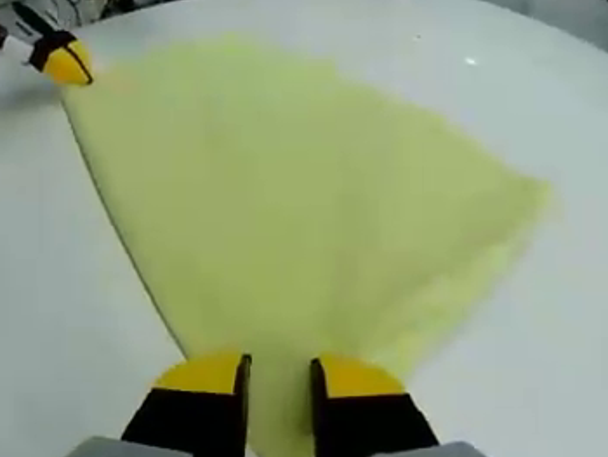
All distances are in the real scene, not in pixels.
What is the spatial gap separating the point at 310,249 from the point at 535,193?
0.151m

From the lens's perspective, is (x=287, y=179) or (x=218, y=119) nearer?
(x=287, y=179)

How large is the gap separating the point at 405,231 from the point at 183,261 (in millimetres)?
104

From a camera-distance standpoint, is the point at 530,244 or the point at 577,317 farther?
the point at 530,244

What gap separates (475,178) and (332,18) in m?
0.387

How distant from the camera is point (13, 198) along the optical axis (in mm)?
182

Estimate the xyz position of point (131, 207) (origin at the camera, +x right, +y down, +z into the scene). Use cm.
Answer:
(-9.2, -1.0, 18.1)

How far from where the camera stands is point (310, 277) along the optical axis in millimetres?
155

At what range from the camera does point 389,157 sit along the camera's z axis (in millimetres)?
217

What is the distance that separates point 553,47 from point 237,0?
59.8cm

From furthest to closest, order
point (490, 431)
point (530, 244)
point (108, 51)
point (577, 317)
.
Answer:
point (108, 51) → point (530, 244) → point (577, 317) → point (490, 431)

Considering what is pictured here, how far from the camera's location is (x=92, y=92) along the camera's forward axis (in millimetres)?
283

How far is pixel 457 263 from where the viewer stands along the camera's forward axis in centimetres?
16.0

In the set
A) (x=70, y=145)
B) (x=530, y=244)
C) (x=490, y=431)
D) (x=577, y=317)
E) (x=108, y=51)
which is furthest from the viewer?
(x=108, y=51)

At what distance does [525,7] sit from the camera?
960mm

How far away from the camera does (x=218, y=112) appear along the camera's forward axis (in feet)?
0.828

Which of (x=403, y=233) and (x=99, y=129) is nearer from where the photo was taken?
(x=403, y=233)

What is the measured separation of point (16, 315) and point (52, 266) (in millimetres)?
32

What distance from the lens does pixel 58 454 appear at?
91 mm

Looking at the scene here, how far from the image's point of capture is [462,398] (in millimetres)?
118

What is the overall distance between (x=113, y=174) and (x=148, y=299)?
98mm

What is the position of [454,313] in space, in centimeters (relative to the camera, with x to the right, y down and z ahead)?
(6.3, 3.7, 14.4)

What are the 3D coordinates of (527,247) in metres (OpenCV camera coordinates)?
(0.119, 0.013, 0.170)
